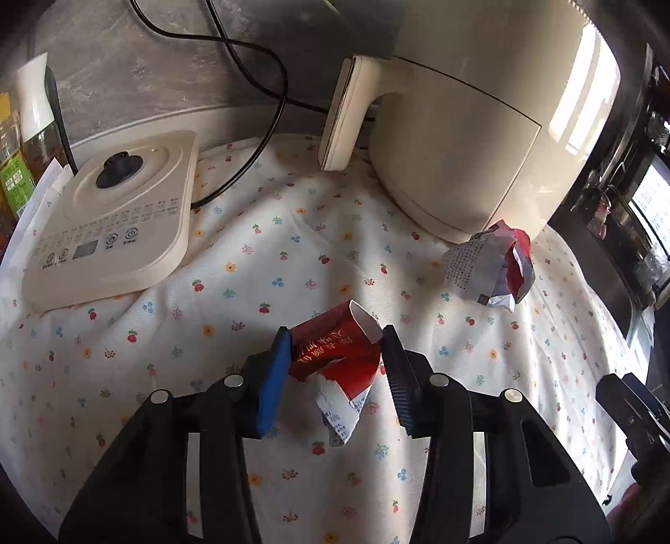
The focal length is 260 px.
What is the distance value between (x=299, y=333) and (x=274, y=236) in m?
0.092

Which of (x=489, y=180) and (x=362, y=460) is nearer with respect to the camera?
(x=362, y=460)

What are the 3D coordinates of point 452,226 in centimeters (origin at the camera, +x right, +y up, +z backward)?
(9.7, 3.4, -19.5)

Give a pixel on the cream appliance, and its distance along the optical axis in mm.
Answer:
(473, 126), 137 mm

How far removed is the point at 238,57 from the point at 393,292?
0.301 m

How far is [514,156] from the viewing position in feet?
0.445

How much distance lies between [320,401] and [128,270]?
134 mm

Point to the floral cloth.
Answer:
[251,272]

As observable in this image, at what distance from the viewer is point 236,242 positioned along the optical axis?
175 mm

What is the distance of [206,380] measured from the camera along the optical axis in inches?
4.62

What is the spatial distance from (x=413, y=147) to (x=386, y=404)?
18.5 centimetres

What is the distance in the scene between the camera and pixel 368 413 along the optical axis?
0.116 m

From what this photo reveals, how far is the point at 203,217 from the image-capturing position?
0.187 m

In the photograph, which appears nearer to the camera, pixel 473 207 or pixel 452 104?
pixel 452 104

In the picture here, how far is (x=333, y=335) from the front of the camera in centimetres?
11.2

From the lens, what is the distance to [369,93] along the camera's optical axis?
169 mm

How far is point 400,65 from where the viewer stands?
0.156 meters

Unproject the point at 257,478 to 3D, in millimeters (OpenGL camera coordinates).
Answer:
(-38, -103, -90)

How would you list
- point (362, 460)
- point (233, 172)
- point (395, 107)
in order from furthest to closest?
point (233, 172), point (395, 107), point (362, 460)
